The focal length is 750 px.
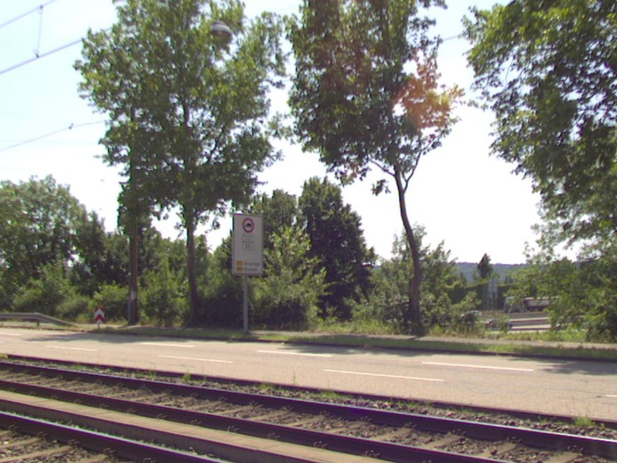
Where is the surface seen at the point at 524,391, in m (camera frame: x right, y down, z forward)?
(3.46, 2.49, 11.76)

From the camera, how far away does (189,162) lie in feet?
120

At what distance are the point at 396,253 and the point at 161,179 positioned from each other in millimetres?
11630

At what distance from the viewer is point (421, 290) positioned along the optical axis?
105ft

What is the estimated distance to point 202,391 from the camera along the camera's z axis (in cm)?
1118

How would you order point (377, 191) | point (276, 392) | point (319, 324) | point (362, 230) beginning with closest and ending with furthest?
point (276, 392)
point (377, 191)
point (319, 324)
point (362, 230)

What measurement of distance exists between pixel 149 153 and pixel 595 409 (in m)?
31.7

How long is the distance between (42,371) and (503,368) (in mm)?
9554

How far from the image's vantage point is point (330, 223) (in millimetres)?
58779

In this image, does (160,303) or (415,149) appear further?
(160,303)

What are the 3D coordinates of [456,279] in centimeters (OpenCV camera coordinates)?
(694, 216, 3479)

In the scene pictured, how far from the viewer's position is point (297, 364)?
56.3 feet

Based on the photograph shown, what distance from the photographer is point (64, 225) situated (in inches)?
2008

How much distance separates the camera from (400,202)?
31475 mm

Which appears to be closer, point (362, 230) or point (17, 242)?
point (17, 242)

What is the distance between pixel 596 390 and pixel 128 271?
42.3 m

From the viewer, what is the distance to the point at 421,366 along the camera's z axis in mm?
16848

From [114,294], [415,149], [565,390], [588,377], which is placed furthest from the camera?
[114,294]

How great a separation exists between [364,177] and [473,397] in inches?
712

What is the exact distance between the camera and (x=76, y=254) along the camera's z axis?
183 ft

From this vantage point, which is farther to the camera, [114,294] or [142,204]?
[114,294]

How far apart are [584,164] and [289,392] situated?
1400 cm

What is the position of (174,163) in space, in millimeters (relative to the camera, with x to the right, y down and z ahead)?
(-7160, -3503, 41140)
